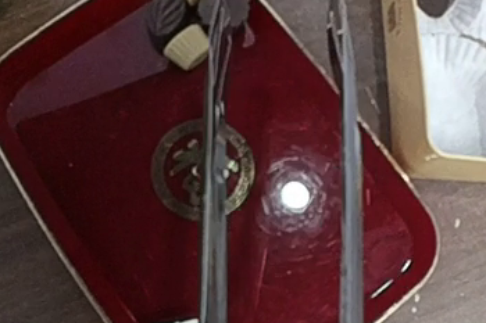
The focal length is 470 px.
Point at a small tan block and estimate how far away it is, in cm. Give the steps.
Pixel: (188, 49)
Endpoints: (174, 63), (205, 32)
Size in the image = √((205 − 174)² + (63 − 32)²) = 44 px
Physical size ≈ 2.4 cm
Depth = focal length × physical size / size in the image = 470 × 2.4 / 44 = 25.6 cm
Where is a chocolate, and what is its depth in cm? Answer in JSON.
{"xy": [170, 9], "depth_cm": 24.4}
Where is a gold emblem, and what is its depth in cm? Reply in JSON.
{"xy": [175, 171], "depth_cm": 24.6}
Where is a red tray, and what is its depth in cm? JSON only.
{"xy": [89, 115], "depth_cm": 24.6}
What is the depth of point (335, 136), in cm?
25.8
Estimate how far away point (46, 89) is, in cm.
24.5
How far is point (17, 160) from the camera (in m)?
0.230
